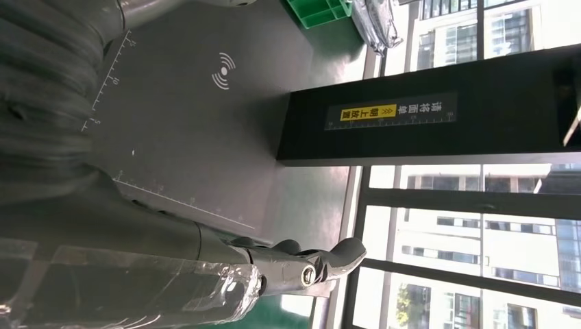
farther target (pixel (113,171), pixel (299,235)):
pixel (299,235)
